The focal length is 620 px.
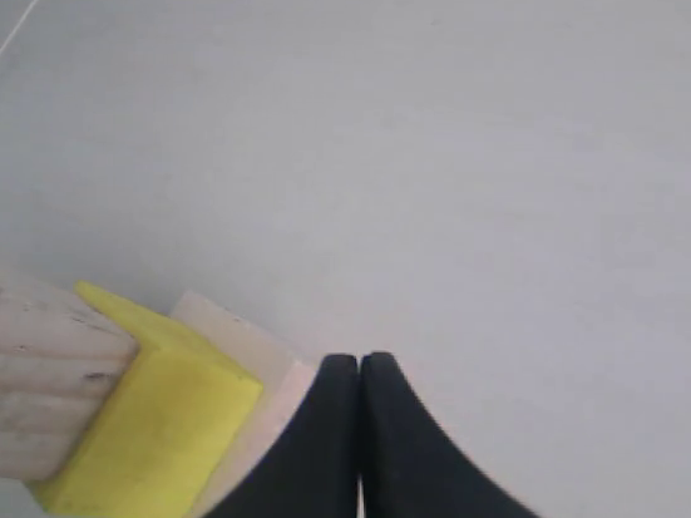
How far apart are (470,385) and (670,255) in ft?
0.343

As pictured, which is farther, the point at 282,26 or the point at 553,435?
the point at 282,26

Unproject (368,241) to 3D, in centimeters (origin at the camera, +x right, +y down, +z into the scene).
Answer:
(1.3, -1.0, 35.6)

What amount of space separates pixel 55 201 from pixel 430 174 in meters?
0.364

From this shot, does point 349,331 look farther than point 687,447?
Yes

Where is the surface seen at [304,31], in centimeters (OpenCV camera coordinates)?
(-3.2, -17.5, 47.0)

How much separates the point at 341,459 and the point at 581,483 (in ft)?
0.671

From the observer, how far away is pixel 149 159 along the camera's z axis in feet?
1.654

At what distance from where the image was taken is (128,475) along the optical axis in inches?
8.21

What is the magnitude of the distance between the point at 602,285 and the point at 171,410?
19.0 cm

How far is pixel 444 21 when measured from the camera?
39.7cm

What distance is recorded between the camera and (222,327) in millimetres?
273

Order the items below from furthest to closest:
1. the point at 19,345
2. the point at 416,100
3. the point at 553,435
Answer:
the point at 416,100 → the point at 553,435 → the point at 19,345

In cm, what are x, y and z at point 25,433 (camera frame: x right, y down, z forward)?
(-9.1, 5.0, 18.2)

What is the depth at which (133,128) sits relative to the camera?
537mm

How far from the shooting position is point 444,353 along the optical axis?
0.304 metres

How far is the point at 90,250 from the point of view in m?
0.492

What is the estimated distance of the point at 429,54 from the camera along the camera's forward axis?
392mm

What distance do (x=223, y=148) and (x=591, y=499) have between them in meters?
0.333

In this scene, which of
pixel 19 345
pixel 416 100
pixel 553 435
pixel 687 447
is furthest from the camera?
pixel 416 100

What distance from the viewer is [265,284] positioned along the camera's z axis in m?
0.383

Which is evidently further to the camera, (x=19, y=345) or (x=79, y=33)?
(x=79, y=33)

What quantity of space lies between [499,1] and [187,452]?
0.315 metres
